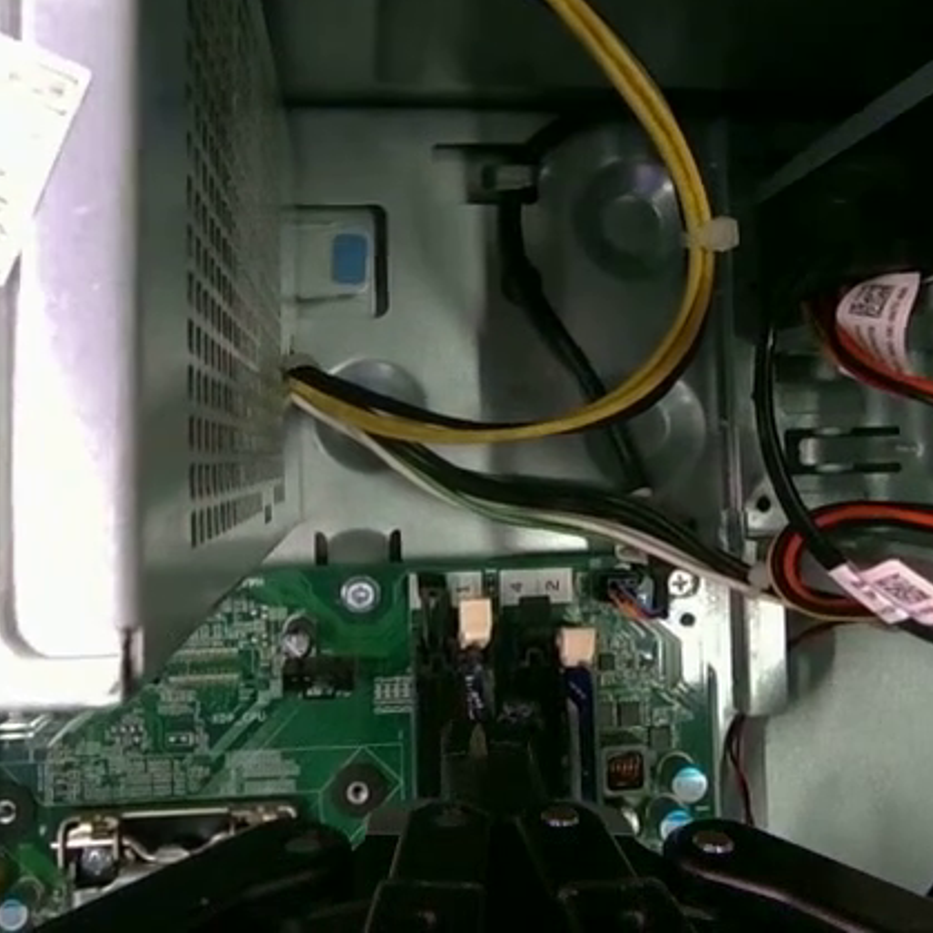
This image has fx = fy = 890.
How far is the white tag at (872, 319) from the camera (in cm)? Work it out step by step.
True size ≈ 1.2 cm
Edge pixels: (835, 316), (907, 322)
Size in pixels = √((907 − 835)² + (322 − 316)²) = 72 px
Distance from the camera = focal length × true size / size in pixels = 890 × 1.2 / 72 = 14.8 cm
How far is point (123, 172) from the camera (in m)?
0.056
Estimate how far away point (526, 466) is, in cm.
21.0
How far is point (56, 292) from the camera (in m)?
0.055
